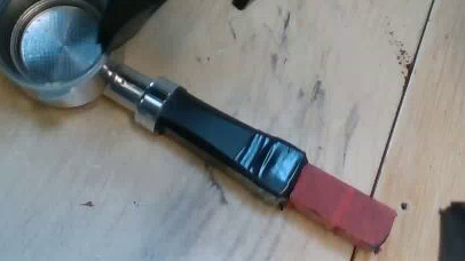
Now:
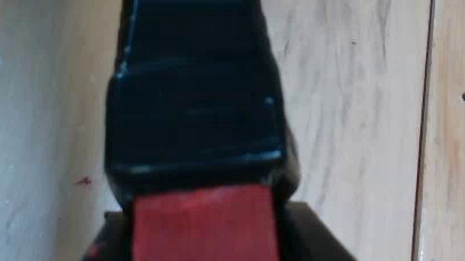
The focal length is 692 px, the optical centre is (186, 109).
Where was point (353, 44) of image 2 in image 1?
[319, 148]
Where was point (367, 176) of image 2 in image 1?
[308, 249]
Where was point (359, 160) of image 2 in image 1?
[304, 235]
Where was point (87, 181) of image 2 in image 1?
[92, 205]
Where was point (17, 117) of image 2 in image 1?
[54, 150]
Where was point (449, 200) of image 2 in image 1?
out of view
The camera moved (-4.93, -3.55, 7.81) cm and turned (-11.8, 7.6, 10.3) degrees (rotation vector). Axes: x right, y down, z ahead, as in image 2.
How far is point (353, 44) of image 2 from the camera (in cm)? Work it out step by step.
In image 1: (319, 148)
Lens distortion: small
Corrected for the turn = (319, 148) rotated by (11.8, -7.6, -10.3) degrees = (219, -10)
Shift in x = 219 − 353 = -134 px
Pixels from centre = 219 − 186 = 33 px
Depth = (focal length × move right − pixels from centre × move ahead) / shift = (692 × (-4.93) − 33 × 7.81) / (-134) = (-3411.56 − 257.73) / (-134) = -3669.29 / (-134) = 27.4 cm
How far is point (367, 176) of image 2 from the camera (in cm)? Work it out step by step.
In image 1: (308, 249)
Lens distortion: small
Corrected for the turn = (308, 249) rotated by (11.8, -7.6, -10.3) degrees = (224, 89)
Shift in x = 224 − 367 = -143 px
Pixels from centre = 224 − 186 = 38 px
Depth = (focal length × move right − pixels from centre × move ahead) / shift = (692 × (-4.93) − 38 × 7.81) / (-143) = (-3411.56 − 296.78) / (-143) = -3708.34 / (-143) = 25.9 cm
